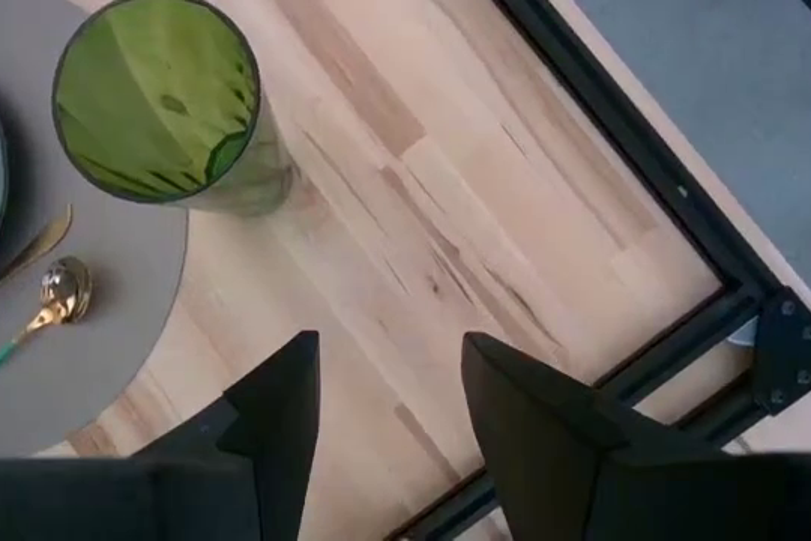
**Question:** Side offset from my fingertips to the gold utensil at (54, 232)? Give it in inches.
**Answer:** Left by 9.3 inches.

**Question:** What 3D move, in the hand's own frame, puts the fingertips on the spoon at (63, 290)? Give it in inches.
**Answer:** Left by 8.3 inches, then down by 3.0 inches, then forward by 8.5 inches.

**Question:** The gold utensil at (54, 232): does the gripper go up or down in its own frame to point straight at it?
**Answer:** Down.

